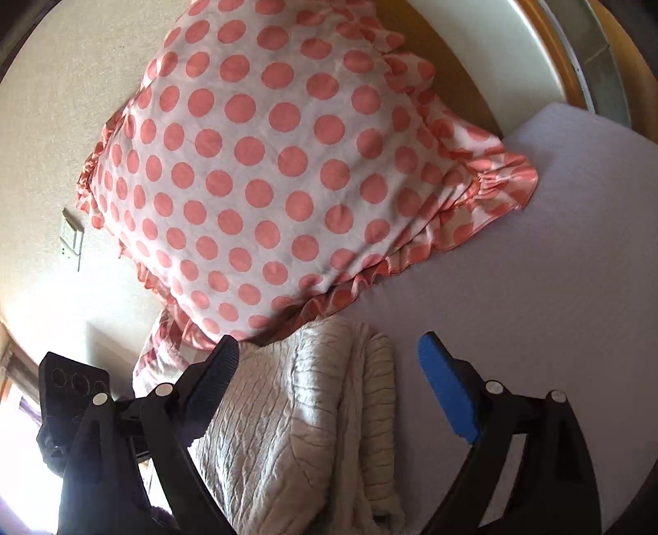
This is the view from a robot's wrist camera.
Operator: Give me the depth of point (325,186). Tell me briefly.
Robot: Roughly 8.7 in from the viewpoint.
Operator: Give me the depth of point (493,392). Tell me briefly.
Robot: Roughly 2.5 in from the viewpoint.
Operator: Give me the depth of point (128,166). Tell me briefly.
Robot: Roughly 8.1 in from the viewpoint.
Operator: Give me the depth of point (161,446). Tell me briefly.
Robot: Roughly 1.7 in from the viewpoint.
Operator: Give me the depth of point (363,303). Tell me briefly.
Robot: Roughly 10.6 in from the viewpoint.
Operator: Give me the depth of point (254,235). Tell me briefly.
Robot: Roughly 9.7 in from the viewpoint.
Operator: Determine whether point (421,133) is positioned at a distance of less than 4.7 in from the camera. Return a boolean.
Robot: False
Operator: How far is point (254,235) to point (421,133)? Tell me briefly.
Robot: About 8.0 in.
